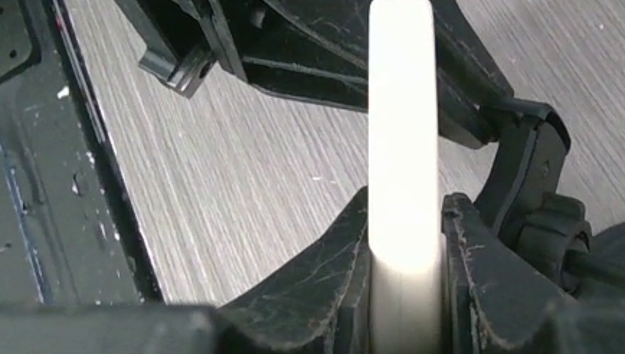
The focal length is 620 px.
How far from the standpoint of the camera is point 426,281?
10.0cm

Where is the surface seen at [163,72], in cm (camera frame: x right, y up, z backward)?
(-4.2, 3.1, -19.0)

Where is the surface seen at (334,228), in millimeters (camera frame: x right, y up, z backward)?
(5, -9, -116)

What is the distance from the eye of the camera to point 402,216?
0.102 metres

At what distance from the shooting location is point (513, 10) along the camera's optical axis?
1.141 ft

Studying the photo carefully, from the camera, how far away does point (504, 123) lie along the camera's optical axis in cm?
18.3

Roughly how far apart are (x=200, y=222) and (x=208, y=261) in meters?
0.025

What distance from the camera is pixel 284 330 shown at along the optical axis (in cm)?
7.2

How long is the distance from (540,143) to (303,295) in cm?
11.4

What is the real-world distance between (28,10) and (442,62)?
1.320ft

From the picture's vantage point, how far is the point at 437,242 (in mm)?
101

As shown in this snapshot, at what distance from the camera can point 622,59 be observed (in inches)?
12.52

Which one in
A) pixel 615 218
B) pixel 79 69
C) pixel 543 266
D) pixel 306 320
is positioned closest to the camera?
pixel 306 320

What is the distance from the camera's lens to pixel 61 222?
1.445 feet

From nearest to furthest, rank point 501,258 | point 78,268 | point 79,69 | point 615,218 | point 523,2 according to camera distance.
point 501,258
point 615,218
point 523,2
point 78,268
point 79,69

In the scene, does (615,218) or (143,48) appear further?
(143,48)

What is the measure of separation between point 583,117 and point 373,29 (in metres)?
0.246

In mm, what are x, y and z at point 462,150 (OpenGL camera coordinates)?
(86, 15, -345)

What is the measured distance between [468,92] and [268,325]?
131 mm

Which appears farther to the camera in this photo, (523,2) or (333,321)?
(523,2)

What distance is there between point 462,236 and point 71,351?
3.24 inches

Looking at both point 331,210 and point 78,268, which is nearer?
point 331,210

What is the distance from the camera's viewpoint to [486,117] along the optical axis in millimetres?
187
